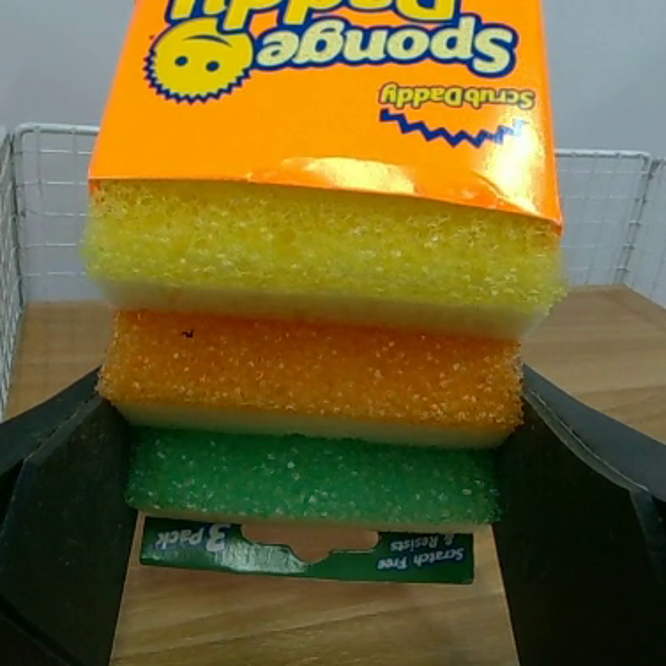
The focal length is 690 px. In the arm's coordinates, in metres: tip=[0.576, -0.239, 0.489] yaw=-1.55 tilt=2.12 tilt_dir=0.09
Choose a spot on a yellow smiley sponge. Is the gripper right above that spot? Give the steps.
Yellow smiley sponge: pixel (198, 248)
Where the gripper would land: (293, 537)
Offset right in the picture ≈ -0.018 m
Offset up in the picture ≈ -0.046 m (as if seen from straight overhead; perspective puts the point's pixel above the landing spot)
Picture right, in the arm's axes = (cos(yaw), sin(yaw)) = (cos(-1.55), sin(-1.55)) = (0.021, -1.000)
Picture up, in the arm's axes = (-sin(yaw), cos(yaw)) = (1.000, 0.021)
Move = offset right × picture right + offset up × picture up = -0.018 × (0.021, -1.000) + (-0.046) × (1.000, 0.021) = (-0.046, 0.017) m
New position = tip + move = (0.576, -0.239) + (-0.046, 0.017) = (0.530, -0.222) m
Distance to move = √((-0.046)² + 0.017²) = 0.049 m
Lined up (within 0.02 m)? 0.049 ≥ 0.02, so no
